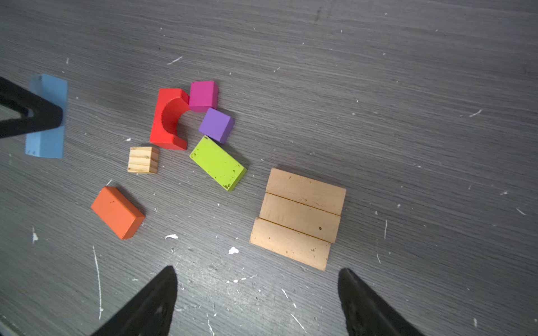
Q: If the orange block at column 113, row 207 were pulled directly toward the lime-green wooden block at column 215, row 161, would it move to the right or left in the image?
A: right
Q: Which side of the frame should the arm head for if it wants to touch the blue block at column 45, row 141: left or right?
A: left
Q: To bring the orange block at column 113, row 207 into the middle of the view after focusing on the lime-green wooden block at column 215, row 161, should I tell the operator to pan left or right?
A: left
Q: If the gripper visits the blue block at column 45, row 141 and then comes home, is the homeward part of the trip rightward as seen from the wrist camera?
A: yes
